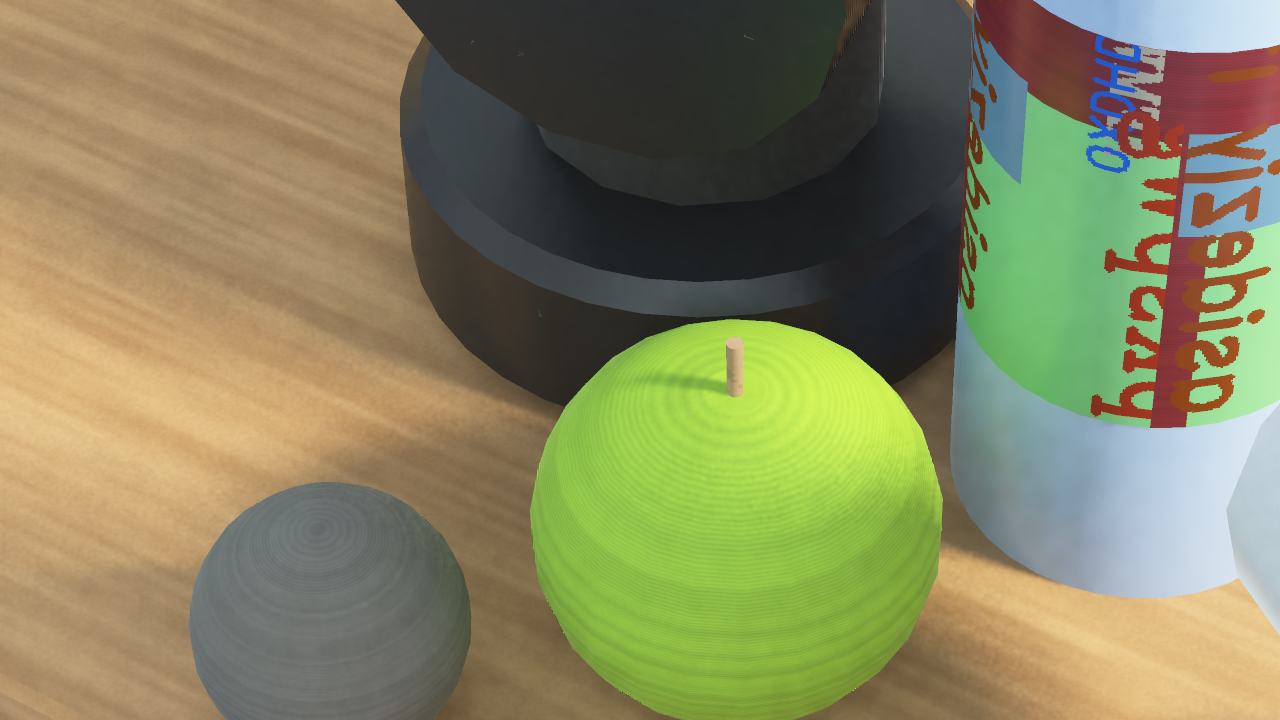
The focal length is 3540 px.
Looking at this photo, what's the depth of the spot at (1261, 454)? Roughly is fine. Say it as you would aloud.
Forty-five centimetres.
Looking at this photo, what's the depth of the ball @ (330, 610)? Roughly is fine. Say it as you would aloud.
Fifty-two centimetres.
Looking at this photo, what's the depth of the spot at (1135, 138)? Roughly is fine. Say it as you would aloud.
Fifty centimetres.
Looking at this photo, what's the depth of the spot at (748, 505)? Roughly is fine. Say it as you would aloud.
Fifty-one centimetres.
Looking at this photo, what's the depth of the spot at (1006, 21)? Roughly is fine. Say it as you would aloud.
Fifty centimetres.
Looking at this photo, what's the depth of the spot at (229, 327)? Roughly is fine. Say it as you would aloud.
Sixty-one centimetres.
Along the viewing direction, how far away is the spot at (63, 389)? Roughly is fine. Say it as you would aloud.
Sixty centimetres.
